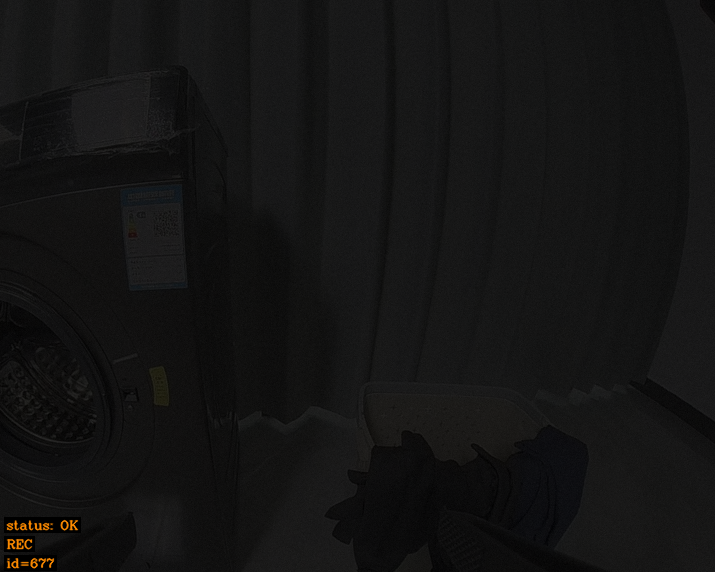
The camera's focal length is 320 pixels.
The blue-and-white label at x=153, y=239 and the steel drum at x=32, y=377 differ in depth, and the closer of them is the blue-and-white label.
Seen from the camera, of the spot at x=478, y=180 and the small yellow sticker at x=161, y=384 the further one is the spot at x=478, y=180.
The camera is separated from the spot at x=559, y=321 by 126.3 cm.
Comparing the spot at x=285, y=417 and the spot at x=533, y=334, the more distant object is the spot at x=533, y=334.
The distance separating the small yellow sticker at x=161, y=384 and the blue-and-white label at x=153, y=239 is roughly 17.3 cm.
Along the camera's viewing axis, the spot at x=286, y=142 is 83.6 cm out.
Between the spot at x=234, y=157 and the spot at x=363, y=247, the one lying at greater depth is the spot at x=363, y=247.
